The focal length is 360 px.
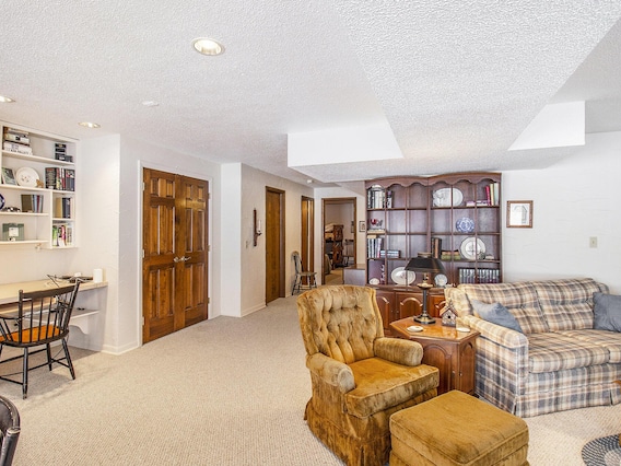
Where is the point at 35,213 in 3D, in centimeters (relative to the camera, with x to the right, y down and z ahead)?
(-288, -20, 375)

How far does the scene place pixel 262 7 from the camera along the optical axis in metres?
1.71

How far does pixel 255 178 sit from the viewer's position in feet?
19.7

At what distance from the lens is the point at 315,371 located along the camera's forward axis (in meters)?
2.27

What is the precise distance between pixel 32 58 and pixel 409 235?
13.8 ft

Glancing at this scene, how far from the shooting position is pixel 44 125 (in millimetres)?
3612

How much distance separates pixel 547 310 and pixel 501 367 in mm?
1118

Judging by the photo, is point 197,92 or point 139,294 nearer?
point 197,92

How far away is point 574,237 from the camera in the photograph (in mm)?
4135

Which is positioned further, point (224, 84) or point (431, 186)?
point (431, 186)

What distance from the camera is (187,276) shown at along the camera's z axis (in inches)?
196

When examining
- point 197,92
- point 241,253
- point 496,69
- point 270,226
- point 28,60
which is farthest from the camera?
point 270,226

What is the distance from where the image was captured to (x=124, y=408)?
2752 millimetres

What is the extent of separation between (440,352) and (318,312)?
1004 mm

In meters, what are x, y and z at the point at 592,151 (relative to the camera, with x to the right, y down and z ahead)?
(3.09, -0.89, 4.05)

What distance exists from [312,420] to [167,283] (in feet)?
9.61

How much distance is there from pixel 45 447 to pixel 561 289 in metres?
4.43

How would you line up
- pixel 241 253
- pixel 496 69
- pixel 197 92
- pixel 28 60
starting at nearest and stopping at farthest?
pixel 496 69 → pixel 28 60 → pixel 197 92 → pixel 241 253

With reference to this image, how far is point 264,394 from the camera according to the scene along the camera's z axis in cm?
302

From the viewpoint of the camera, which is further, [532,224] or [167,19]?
[532,224]

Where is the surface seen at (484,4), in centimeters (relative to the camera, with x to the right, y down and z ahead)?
(60, -79, 126)

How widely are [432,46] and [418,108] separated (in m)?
0.79

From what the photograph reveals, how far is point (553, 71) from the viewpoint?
1770 mm
